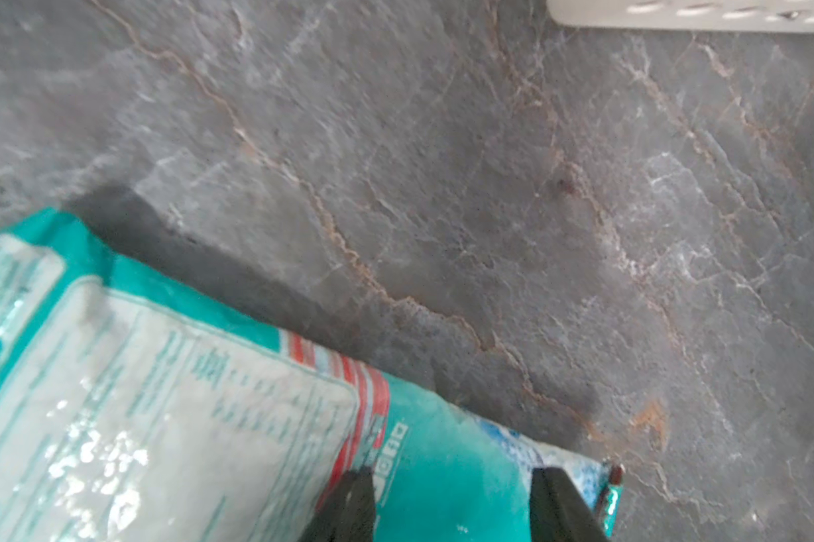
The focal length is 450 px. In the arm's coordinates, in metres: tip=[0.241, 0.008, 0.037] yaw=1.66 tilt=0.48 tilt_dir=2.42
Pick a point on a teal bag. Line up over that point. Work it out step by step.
Teal bag: pixel (76, 448)
Where the gripper would land: (439, 490)
Gap right in the image ≈ -0.063 m
Gap up in the image ≈ 0.023 m
Image right, in the arm's axes = (cos(yaw), sin(yaw)) = (cos(1.66), sin(1.66)) = (-0.089, 0.996)
Image up, in the arm's axes = (-sin(yaw), cos(yaw)) = (-0.996, -0.089)
Move = gap right · image right + gap up · image up = -0.063 · (-0.089, 0.996) + 0.023 · (-0.996, -0.089) = (-0.017, -0.065) m
Target = tip + move = (0.241, 0.008) + (-0.017, -0.065) = (0.224, -0.057) m
Distance to move = √((-0.017)² + (-0.065)²) = 0.067 m
Lined up before moving (within 0.02 m)? 0.067 ≥ 0.02, so no
